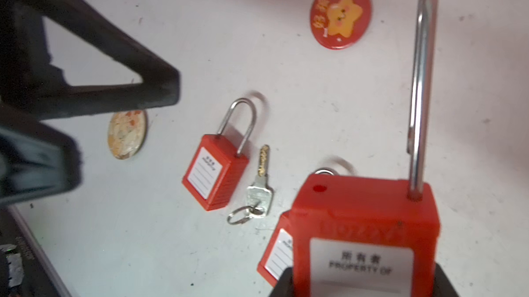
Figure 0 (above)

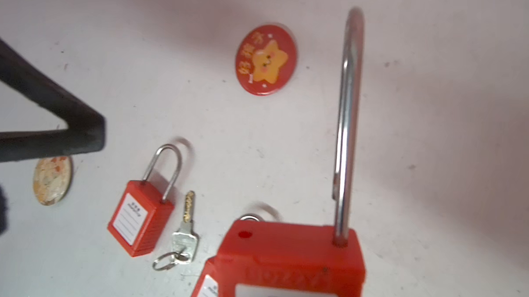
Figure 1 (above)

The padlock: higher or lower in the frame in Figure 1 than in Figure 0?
Lower.
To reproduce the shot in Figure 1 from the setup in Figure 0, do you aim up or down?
Up.
